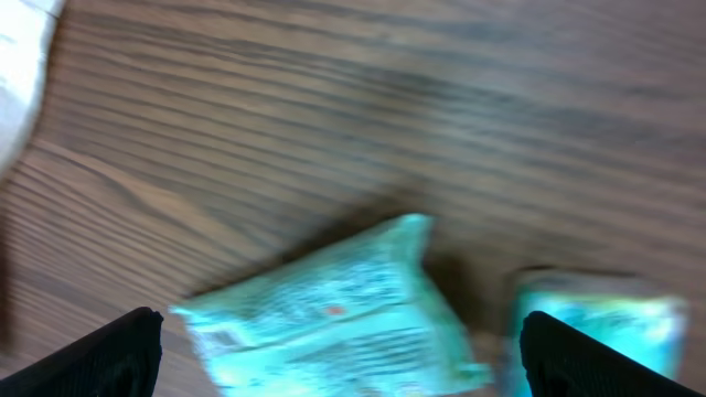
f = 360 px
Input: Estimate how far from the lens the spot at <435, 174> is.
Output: 15.6 cm
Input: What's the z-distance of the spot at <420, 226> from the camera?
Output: 15.9 cm
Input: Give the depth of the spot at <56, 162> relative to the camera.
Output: 18.1 cm
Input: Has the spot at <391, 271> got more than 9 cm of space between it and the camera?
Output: yes
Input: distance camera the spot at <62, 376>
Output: 6.3 cm
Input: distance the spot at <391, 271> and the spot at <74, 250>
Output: 17.0 cm
